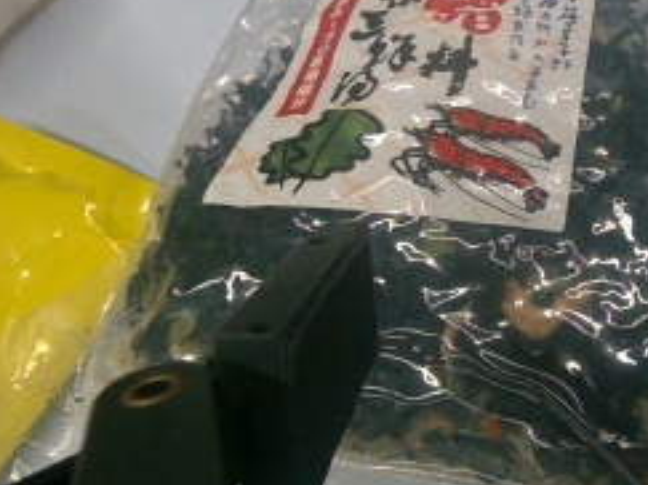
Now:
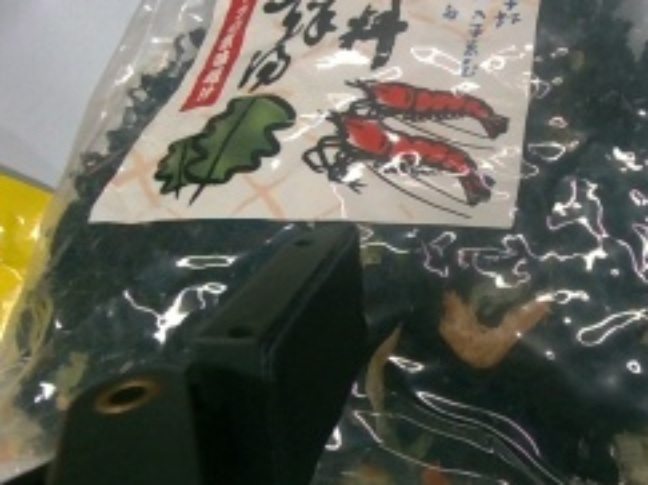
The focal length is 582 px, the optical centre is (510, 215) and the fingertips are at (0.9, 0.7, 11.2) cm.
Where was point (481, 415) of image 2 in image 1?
[533, 374]
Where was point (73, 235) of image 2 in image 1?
[188, 213]
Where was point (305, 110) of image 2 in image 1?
[392, 125]
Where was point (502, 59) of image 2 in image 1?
[556, 97]
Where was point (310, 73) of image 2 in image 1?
[395, 94]
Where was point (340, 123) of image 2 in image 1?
[421, 138]
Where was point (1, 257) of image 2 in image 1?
[102, 229]
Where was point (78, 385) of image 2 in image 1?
[188, 336]
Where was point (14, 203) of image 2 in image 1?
[112, 184]
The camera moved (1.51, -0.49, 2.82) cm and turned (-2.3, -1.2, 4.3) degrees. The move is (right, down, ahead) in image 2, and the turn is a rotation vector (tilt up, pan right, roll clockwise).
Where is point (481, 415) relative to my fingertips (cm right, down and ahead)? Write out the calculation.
In image 1: (533, 374)
Lens distortion: small
Without the rotation = (533, 374) rotated by (2.3, 1.2, -4.3) degrees = (556, 347)
Disparity in x = 556 - 481 = 75 px
Pixels from centre = 556 - 510 = 46 px
Depth = (focal length · move right - pixels from centre · move ahead) / disparity = (582 · 1.51 - 46 · 2.82) / 75 = (878.82 - 129.72) / 75 = 749.1 / 75 = 10.0 cm
Right of the camera = (x - centre x) · depth / focal length = (481 - 510) · 10.0 / 582 = -0.5 cm
Down from the camera = (y - centre y) · depth / focal length = (415 - 215) · 10.0 / 582 = 3.4 cm
Offset = (right, down, depth) - fingertips = (-0.5, 3.4, 10.0) - (0.9, 0.7, 11.2) = (-1.4, 2.7, -1.2) cm
If I closed now, would that point be between the fingertips? no
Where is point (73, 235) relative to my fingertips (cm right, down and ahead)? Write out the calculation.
In image 1: (188, 213)
Lens distortion: small
Without the rotation = (188, 213) rotated by (2.3, 1.2, -4.3) degrees = (204, 213)
Disparity in x = 204 - 73 = 131 px
Pixels from centre = 204 - 510 = -306 px
Depth = (focal length · move right - pixels from centre · move ahead) / disparity = (582 · 1.51 - (-306) · 2.82) / 131 = (878.82 - (-862.92)) / 131 = 1741.74 / 131 = 13.3 cm
Right of the camera = (x - centre x) · depth / focal length = (73 - 510) · 13.3 / 582 = -10.0 cm
Down from the camera = (y - centre y) · depth / focal length = (235 - 215) · 13.3 / 582 = 0.5 cm
Offset = (right, down, depth) - fingertips = (-10.0, 0.5, 13.3) - (0.9, 0.7, 11.2) = (-10.9, -0.2, 2.1) cm
If I closed now, would that point be between the fingertips? no
